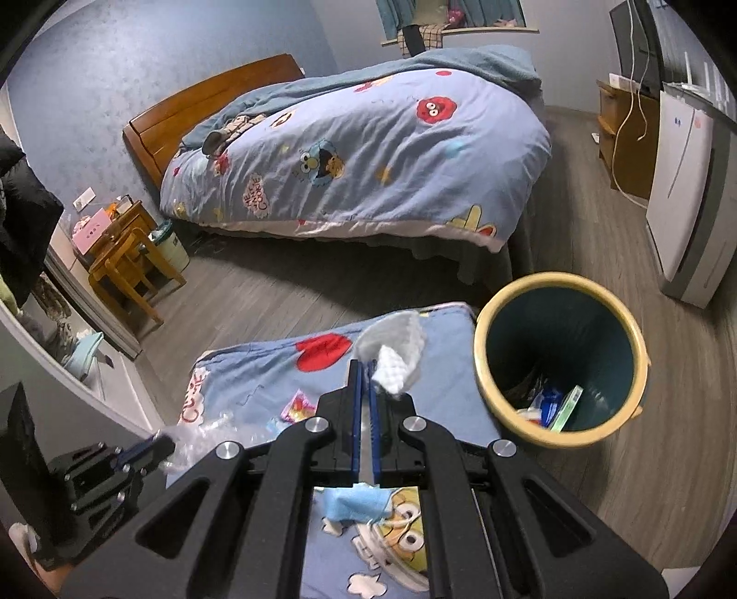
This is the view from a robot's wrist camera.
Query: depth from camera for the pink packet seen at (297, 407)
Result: 36.7 cm
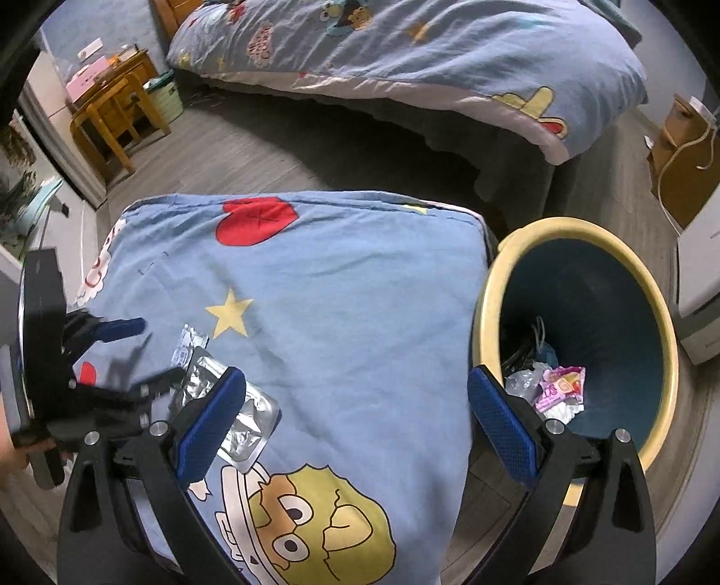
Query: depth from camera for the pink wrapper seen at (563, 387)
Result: 26.1 cm
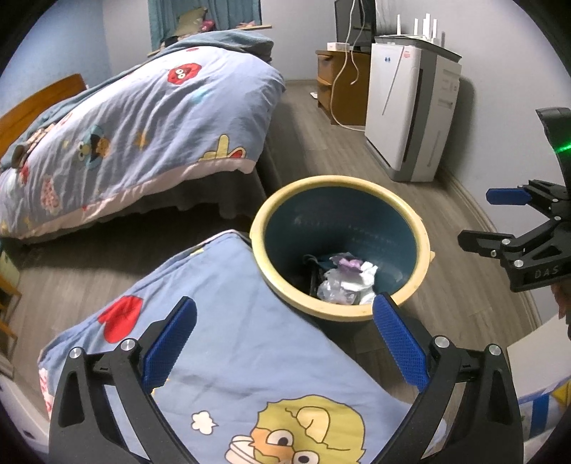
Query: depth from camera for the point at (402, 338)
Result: 7.4 cm
